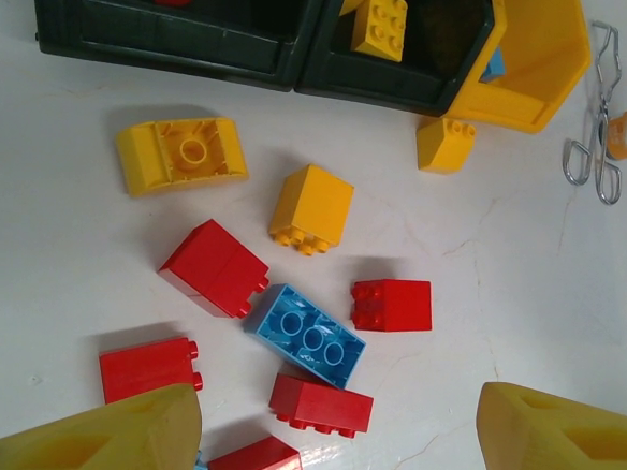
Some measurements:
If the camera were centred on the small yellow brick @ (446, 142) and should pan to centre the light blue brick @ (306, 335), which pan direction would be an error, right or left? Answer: right
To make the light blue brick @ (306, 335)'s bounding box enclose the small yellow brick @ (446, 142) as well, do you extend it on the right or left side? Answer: right
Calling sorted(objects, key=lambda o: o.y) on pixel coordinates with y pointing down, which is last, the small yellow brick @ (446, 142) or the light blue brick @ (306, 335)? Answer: the light blue brick
